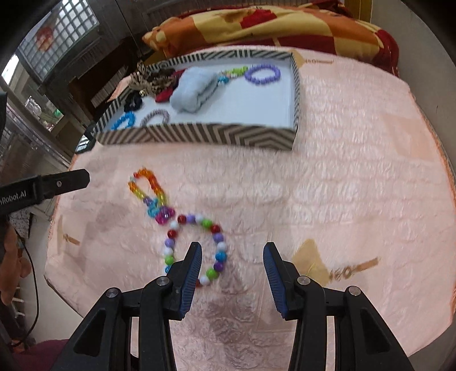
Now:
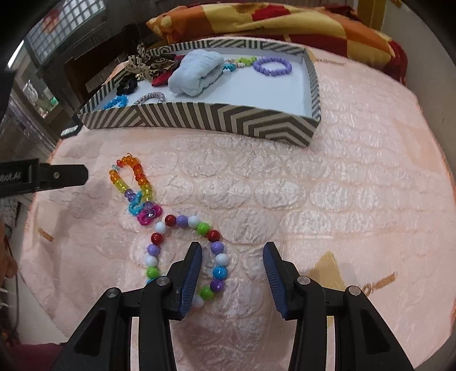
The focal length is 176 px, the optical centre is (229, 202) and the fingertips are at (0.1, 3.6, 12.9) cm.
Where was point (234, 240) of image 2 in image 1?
[231, 231]
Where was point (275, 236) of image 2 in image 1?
[263, 227]
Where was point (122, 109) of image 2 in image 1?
[133, 129]
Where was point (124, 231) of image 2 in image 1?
[145, 230]
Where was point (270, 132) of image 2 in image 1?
[257, 141]
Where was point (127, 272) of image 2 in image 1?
[149, 262]
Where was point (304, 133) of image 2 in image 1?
[286, 140]
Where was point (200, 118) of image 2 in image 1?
[199, 134]
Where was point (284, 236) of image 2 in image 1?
[271, 226]
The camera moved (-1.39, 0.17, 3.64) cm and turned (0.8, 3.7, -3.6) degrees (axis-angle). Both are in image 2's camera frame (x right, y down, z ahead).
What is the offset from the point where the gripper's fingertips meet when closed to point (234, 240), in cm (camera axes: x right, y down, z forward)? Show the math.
Match in image 1: (231, 231)
Lens distortion: small
Corrected for the turn = (231, 231) rotated by (-0.8, -3.7, 3.6) degrees = (218, 233)
Disparity in x = 218 - 234 = -16 px
Pixels from centre = 218 - 229 = -11 px
Depth = (focal length * move right - pixels from centre * move ahead) / disparity = (176 * (-1.39) - (-11) * 3.64) / (-16) = (-244.64 - (-40.04)) / (-16) = -204.6 / (-16) = 12.8 cm
Right of the camera = (x - centre x) * depth / focal length = (234 - 229) * 12.8 / 176 = 0.4 cm
Down from the camera = (y - centre y) * depth / focal length = (240 - 202) * 12.8 / 176 = 2.8 cm
Offset = (right, down, depth) - fingertips = (0.4, 2.8, 12.8) - (0.1, 3.6, 12.9) = (0.3, -0.8, -0.1) cm
Between the fingers? yes
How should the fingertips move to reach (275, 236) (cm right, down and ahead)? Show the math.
Match in image 1: (263, 227)
Lens distortion: small
Corrected for the turn = (263, 227) rotated by (-0.8, -3.7, 3.6) degrees = (250, 231)
Disparity in x = 250 - 275 = -25 px
Pixels from centre = 250 - 229 = 21 px
Depth = (focal length * move right - pixels from centre * move ahead) / disparity = (176 * (-1.39) - 21 * 3.64) / (-25) = (-244.64 - 76.44) / (-25) = -321.08 / (-25) = 12.8 cm
Right of the camera = (x - centre x) * depth / focal length = (275 - 229) * 12.8 / 176 = 3.3 cm
Down from the camera = (y - centre y) * depth / focal length = (236 - 202) * 12.8 / 176 = 2.5 cm
Offset = (right, down, depth) - fingertips = (3.3, 2.5, 12.8) - (0.1, 3.6, 12.9) = (3.2, -1.1, -0.1) cm
Between the fingers? maybe
